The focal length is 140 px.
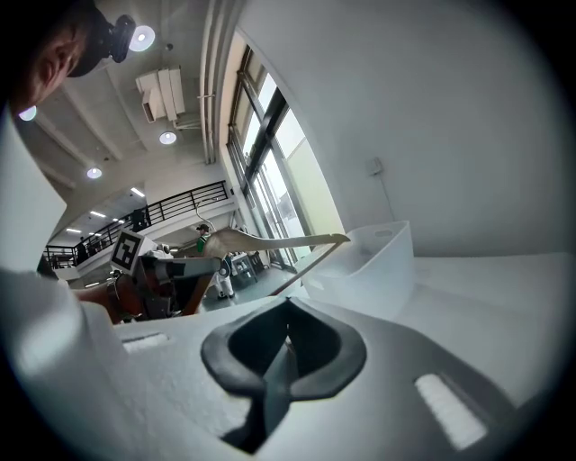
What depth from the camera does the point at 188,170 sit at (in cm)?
434.4

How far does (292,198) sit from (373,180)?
4.706 ft

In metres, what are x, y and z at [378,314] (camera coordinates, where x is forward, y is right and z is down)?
(0.276, 0.229, 0.218)

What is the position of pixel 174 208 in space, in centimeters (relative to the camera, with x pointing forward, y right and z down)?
(422.7, -433.5, -79.4)

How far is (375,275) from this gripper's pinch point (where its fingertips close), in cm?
26.3

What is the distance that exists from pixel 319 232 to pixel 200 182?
4990 mm

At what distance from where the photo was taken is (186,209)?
4.376 m

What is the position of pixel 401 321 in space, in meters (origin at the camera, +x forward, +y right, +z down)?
(0.278, 0.326, 0.267)

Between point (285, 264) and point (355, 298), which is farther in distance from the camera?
point (285, 264)

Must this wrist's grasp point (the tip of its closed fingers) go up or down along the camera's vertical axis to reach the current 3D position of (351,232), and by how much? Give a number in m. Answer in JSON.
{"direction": "up", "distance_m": 0.038}

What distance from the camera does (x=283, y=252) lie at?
11.143 feet

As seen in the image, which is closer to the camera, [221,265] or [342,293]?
[221,265]

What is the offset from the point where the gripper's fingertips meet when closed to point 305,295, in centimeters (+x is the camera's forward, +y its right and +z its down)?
(54.7, 9.3, 28.7)

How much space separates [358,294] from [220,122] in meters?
5.010

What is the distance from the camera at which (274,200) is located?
2.733 meters

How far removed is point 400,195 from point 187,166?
6324mm

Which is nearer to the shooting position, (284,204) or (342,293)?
(342,293)

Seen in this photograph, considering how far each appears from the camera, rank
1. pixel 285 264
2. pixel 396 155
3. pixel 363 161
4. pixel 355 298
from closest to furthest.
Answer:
pixel 355 298 → pixel 396 155 → pixel 363 161 → pixel 285 264

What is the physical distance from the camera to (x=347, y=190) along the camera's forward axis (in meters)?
0.894

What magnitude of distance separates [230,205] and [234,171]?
48.86 inches

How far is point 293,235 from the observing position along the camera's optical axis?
8.451 ft

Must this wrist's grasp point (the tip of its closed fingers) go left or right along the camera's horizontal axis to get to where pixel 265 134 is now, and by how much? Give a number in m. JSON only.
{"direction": "left", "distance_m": 0.359}

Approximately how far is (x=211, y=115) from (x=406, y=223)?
5.072 m

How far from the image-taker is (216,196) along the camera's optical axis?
15.524 ft

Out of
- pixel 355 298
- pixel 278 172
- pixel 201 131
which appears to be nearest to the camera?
pixel 355 298

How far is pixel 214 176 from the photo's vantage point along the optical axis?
4.737 metres

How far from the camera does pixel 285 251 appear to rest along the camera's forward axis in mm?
3034
